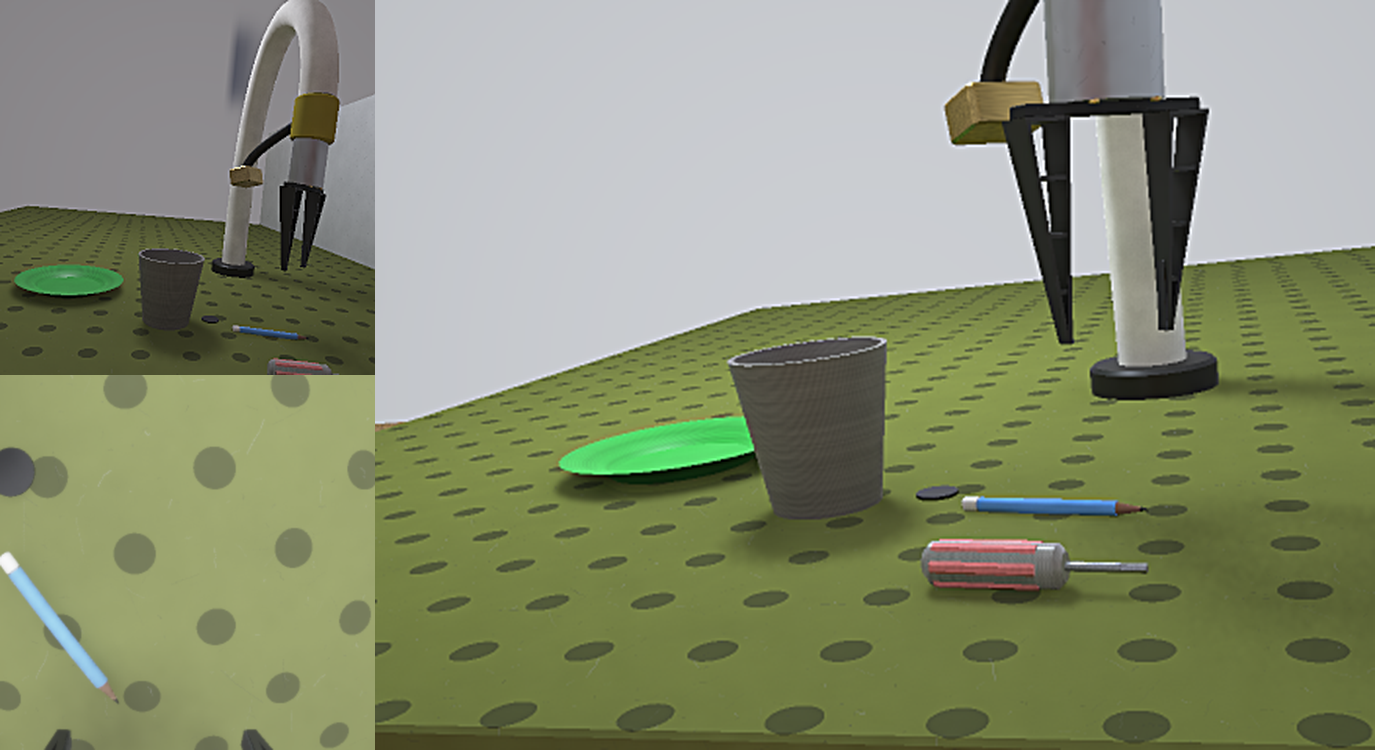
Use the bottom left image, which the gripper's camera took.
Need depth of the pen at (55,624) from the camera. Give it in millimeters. Around 181 mm.
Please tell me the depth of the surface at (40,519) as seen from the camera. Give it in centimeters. Somewhere near 17.6 cm.
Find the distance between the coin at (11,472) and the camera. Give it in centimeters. Estimated at 16.8 cm.
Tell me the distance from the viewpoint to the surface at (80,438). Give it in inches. I'd say 6.7 in.
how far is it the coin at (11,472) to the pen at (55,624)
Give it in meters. That's roughly 0.073 m.
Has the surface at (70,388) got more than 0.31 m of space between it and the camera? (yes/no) no
